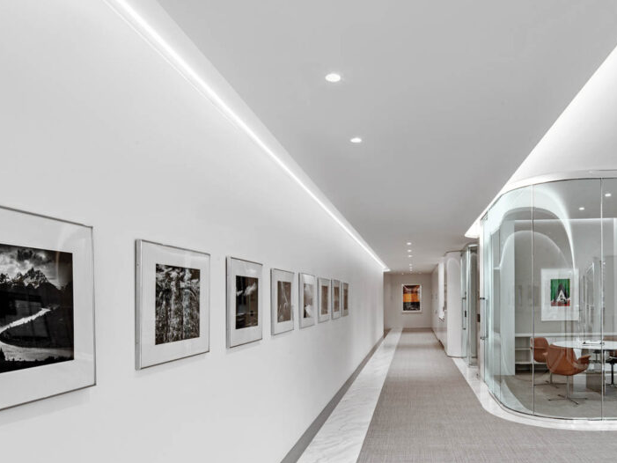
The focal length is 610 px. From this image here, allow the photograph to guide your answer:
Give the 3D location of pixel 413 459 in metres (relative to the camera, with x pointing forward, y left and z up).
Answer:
(6.14, -1.06, -2.31)

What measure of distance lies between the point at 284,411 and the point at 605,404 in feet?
14.6

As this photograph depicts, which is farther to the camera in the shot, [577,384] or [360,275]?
[360,275]

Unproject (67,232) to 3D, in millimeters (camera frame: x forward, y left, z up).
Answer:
(2171, 853, -4)

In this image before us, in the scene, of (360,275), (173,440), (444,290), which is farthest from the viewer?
(444,290)

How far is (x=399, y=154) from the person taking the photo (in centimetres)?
539

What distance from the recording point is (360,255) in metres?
14.3

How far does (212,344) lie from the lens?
12.4 feet

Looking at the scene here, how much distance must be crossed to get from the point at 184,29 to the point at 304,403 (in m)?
4.73

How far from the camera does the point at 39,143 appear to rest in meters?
2.07

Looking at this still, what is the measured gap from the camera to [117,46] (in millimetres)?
2641

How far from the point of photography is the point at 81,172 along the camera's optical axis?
2328 mm

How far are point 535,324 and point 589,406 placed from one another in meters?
1.19

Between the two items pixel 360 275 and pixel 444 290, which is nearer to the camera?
pixel 360 275

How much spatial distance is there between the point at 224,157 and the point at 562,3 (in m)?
2.30

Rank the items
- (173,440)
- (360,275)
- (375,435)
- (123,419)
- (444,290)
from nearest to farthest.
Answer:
(123,419) → (173,440) → (375,435) → (360,275) → (444,290)

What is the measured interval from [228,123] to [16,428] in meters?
2.68

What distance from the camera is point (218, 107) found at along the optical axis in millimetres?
3958

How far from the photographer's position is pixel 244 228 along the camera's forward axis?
4491mm

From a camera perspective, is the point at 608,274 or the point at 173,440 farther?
the point at 608,274

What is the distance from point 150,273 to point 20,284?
1.00 meters

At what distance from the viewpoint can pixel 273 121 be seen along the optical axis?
172 inches

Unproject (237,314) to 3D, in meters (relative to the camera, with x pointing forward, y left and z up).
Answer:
(4.25, 0.50, -0.58)
